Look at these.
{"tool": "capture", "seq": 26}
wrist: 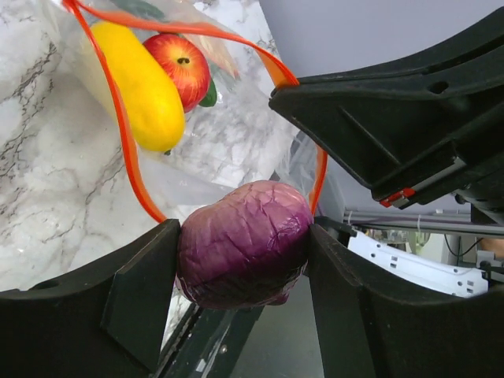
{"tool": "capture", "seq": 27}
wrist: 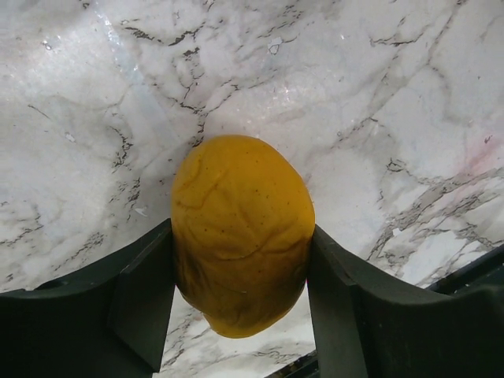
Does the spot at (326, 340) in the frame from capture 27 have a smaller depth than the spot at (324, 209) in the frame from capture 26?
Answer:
yes
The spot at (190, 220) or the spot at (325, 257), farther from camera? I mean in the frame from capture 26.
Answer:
spot at (190, 220)
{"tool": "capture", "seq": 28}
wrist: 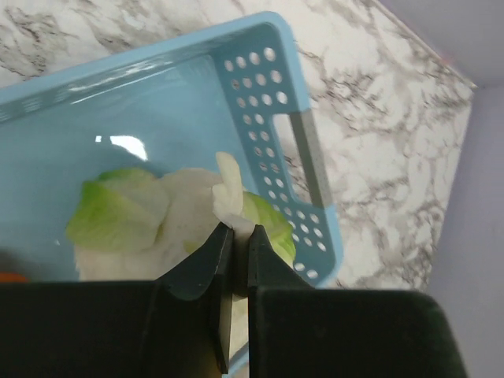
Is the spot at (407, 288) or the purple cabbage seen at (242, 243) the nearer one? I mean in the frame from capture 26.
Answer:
spot at (407, 288)
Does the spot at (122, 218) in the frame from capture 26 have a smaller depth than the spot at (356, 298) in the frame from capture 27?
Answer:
no
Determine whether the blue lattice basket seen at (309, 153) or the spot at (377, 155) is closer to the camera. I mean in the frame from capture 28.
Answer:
blue lattice basket seen at (309, 153)
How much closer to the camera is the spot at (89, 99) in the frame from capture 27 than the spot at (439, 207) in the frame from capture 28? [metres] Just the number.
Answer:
0.44
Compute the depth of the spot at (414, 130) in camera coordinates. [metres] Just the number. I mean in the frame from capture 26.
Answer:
0.16
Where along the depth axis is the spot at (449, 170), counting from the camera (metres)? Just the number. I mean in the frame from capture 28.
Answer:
0.56
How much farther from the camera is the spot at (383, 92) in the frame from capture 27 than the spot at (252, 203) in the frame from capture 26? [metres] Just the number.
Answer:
0.03
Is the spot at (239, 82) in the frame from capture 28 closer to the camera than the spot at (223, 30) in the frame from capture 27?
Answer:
no
